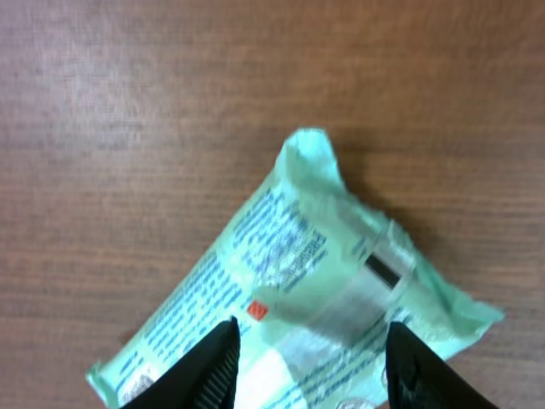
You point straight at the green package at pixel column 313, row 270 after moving 0.0 inches to the right and 0.5 inches up.
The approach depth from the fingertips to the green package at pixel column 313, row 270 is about 0.4 inches.
